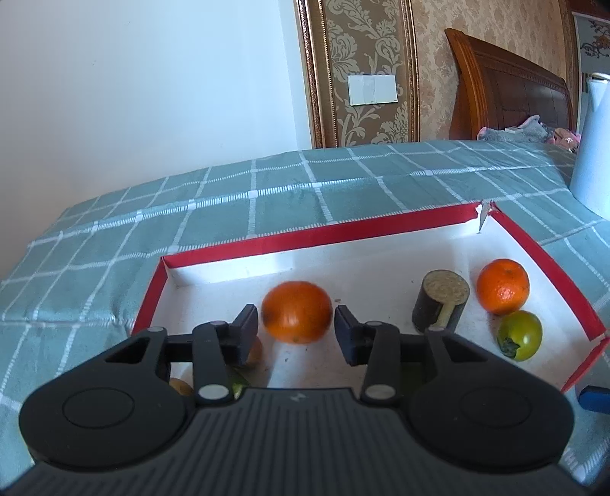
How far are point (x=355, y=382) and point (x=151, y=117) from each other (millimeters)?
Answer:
735 millimetres
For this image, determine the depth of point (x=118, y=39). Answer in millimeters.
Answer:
470 millimetres
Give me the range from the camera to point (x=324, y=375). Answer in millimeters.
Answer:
158 millimetres
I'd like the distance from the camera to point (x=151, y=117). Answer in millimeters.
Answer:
611 millimetres
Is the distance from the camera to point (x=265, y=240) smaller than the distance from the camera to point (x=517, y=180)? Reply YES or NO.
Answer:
YES
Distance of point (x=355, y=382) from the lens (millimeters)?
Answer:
151 millimetres
